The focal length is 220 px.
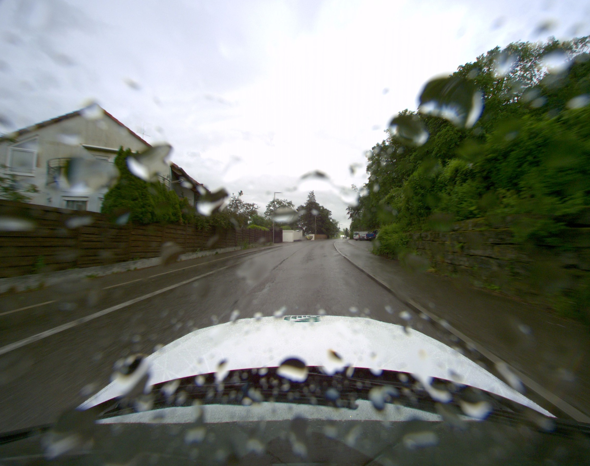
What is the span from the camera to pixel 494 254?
217 inches

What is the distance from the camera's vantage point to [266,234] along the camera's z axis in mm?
30454

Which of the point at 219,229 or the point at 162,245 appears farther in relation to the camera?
the point at 219,229

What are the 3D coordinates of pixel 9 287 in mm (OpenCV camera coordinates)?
(-6715, 1268, 5126)

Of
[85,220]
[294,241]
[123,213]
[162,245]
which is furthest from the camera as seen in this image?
[294,241]

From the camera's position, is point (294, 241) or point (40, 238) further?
point (294, 241)

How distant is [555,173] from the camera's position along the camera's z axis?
4765mm

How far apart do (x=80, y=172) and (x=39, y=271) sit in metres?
6.35

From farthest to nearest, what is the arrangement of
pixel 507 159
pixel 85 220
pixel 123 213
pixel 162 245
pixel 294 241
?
pixel 294 241, pixel 162 245, pixel 123 213, pixel 85 220, pixel 507 159

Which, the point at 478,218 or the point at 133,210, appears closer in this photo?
the point at 478,218

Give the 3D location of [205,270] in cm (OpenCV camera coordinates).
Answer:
(-412, 167, 969)

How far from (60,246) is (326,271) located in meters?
8.47

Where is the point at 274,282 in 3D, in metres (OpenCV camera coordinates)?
(-0.80, 1.63, 7.18)

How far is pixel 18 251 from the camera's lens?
5419mm

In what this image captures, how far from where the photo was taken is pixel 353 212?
70831 mm

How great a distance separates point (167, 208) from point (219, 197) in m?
7.15

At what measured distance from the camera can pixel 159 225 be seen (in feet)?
33.7

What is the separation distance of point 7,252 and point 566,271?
11686mm

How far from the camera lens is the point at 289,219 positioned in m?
74.6

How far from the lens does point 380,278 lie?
7094 millimetres

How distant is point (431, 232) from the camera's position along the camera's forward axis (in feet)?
28.4

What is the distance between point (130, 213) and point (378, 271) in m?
9.78

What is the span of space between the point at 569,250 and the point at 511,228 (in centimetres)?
85
